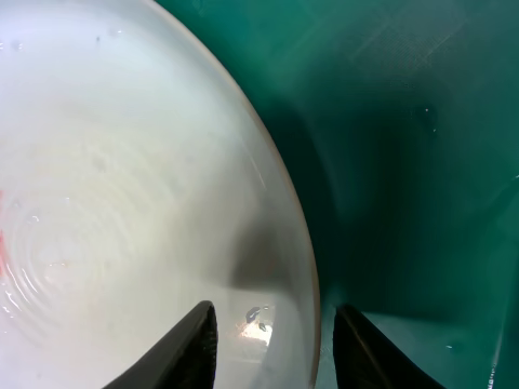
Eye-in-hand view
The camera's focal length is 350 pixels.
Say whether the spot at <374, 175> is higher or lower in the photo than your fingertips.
higher
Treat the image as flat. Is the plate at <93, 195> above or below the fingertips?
above
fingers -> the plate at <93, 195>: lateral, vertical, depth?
5.7 centimetres to the left, 2.4 centimetres up and 2.9 centimetres forward
